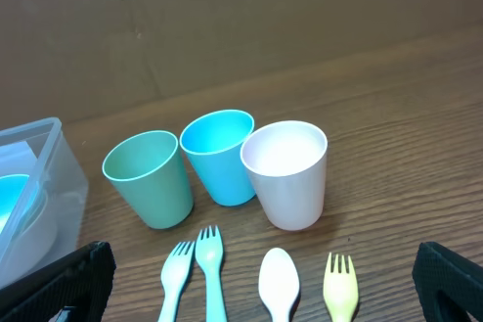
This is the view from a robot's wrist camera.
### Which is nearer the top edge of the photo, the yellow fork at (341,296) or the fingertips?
the fingertips

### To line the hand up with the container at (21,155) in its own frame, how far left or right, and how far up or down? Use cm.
29 cm to the left and 10 cm down

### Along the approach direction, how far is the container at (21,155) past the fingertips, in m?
0.26 m

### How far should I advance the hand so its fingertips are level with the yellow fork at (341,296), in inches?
4 in

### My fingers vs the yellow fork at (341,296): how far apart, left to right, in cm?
6 cm to the right

